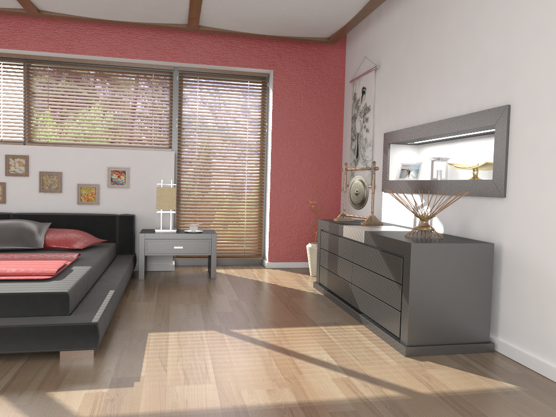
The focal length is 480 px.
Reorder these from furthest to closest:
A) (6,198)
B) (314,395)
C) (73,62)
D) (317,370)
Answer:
(73,62)
(6,198)
(317,370)
(314,395)

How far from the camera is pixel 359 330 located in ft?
9.86

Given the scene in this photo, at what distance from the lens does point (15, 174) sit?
14.8ft

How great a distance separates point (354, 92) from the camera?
16.1 feet

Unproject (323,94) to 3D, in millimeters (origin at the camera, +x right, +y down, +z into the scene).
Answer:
(496, -1230, 5205)

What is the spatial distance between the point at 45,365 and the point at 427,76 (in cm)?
305

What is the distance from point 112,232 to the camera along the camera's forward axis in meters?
4.55

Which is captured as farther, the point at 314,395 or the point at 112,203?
the point at 112,203

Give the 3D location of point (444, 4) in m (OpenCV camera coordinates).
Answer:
(1.15, -1.40, 3.32)

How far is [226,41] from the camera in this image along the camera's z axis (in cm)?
496

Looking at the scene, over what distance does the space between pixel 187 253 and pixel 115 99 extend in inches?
71.6

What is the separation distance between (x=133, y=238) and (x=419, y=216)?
111 inches

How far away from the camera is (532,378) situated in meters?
2.32

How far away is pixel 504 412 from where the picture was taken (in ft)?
6.39

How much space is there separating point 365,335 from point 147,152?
114 inches

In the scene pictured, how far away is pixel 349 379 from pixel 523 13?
6.88 feet

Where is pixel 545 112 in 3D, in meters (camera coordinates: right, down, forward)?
(1.33, -0.48, 2.39)

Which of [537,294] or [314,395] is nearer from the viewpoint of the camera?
[314,395]

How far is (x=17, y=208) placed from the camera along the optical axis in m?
4.54

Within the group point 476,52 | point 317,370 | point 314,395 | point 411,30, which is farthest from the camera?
point 411,30

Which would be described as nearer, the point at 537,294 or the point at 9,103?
the point at 537,294

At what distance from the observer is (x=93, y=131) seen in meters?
4.96

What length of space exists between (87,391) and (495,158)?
7.88 ft
